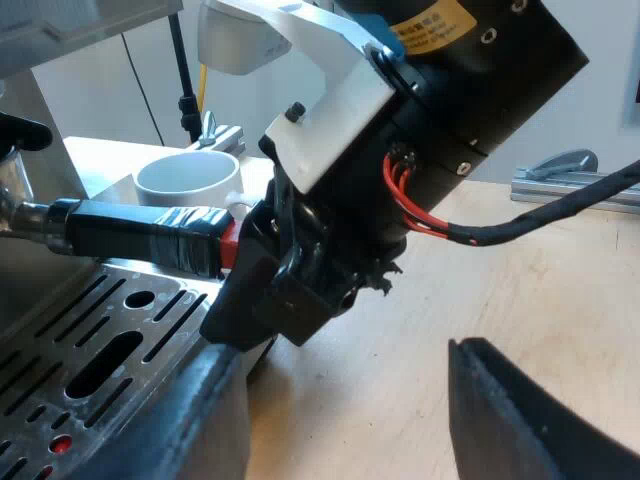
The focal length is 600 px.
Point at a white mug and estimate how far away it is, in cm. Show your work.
Location: (190, 180)
Endpoints: (137, 172), (242, 186)
Span in the image = √((242 - 137)² + (186 - 172)²) = 106 px
Actual span ≈ 8.5 cm
Depth = focal length · actual span / span in the image = 600 · 8.5 / 106 = 48.1 cm
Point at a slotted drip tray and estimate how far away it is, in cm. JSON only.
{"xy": [91, 351], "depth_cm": 35.2}
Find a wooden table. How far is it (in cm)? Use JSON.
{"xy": [520, 289], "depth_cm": 47.2}
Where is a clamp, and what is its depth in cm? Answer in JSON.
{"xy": [570, 180], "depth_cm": 57.3}
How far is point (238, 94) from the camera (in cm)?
132.5
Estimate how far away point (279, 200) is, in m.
0.239
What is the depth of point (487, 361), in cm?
10.3
